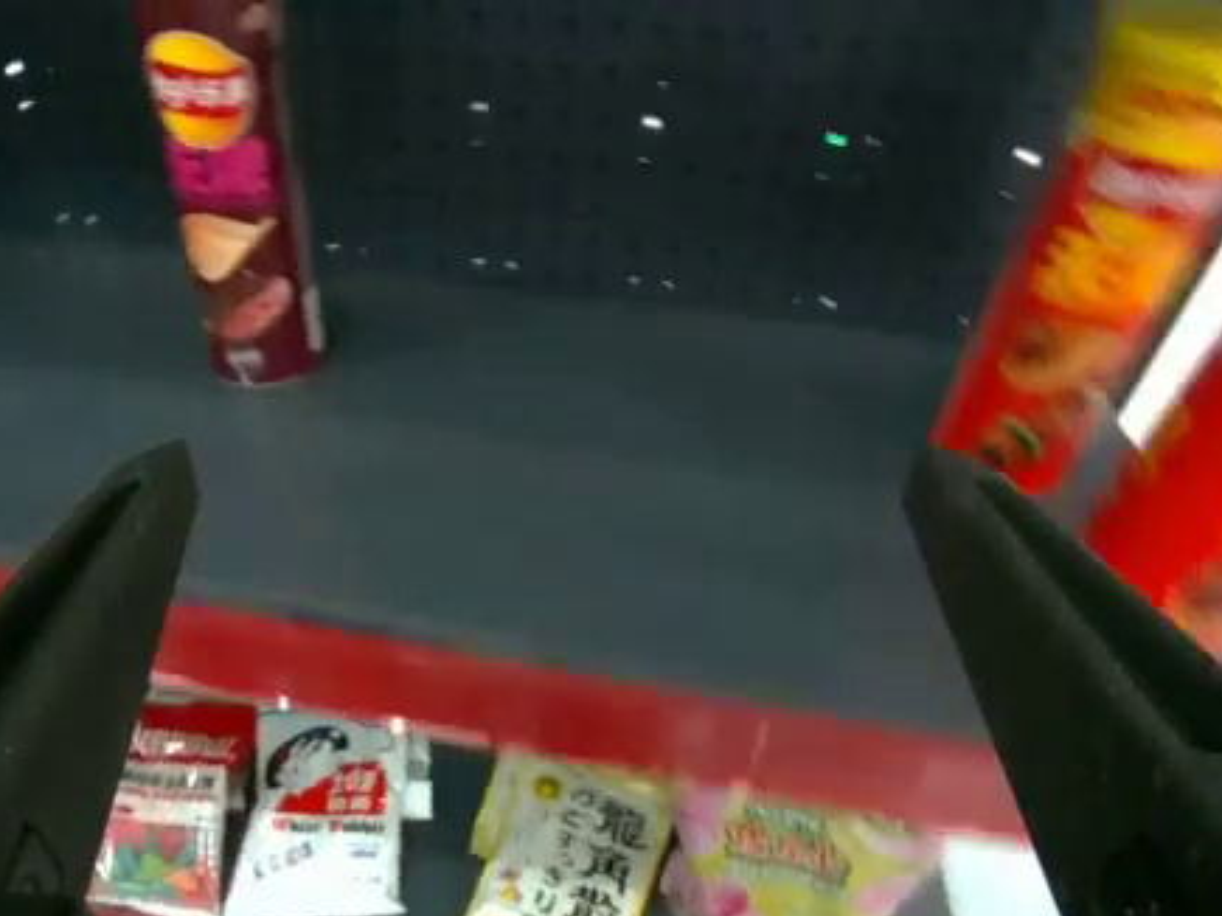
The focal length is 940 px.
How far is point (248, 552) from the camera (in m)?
0.413
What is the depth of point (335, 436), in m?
0.477
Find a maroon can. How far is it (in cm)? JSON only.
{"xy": [212, 141], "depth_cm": 41.5}
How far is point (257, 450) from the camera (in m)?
0.466
